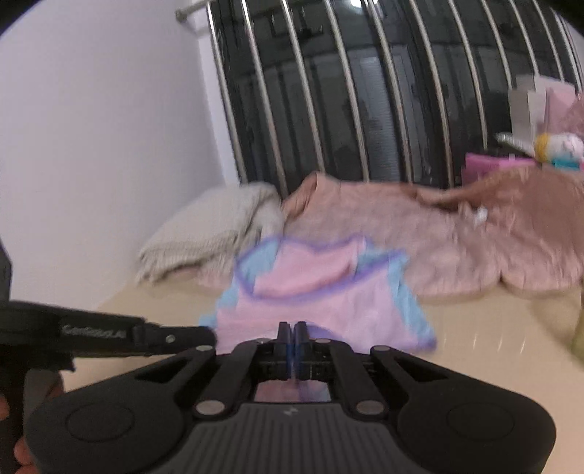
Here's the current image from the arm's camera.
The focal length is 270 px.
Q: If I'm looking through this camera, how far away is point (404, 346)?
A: Close to 238 millimetres.
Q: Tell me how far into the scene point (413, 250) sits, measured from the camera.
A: Maybe 419 millimetres.
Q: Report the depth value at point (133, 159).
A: 584 millimetres from the camera.
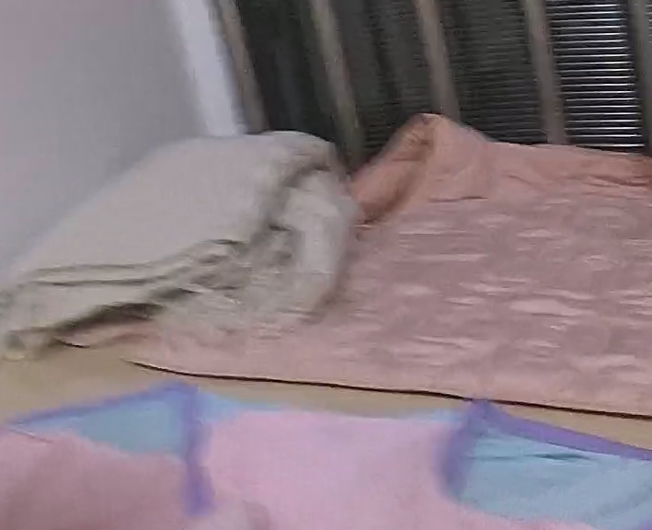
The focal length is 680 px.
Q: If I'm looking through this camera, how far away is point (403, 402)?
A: Close to 378 millimetres.
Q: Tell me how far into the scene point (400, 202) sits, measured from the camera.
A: Maybe 832 millimetres.
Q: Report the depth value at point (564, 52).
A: 845 millimetres from the camera.
